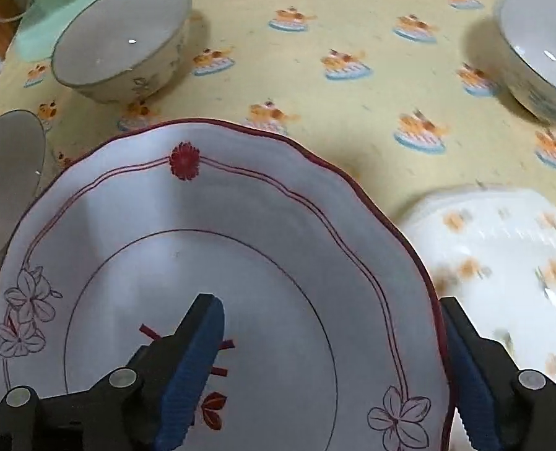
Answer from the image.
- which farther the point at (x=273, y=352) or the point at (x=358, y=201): point at (x=273, y=352)
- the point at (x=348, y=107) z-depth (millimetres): 276
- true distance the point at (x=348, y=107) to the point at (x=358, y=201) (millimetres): 192
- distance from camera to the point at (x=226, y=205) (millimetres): 130
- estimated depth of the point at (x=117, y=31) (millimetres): 291
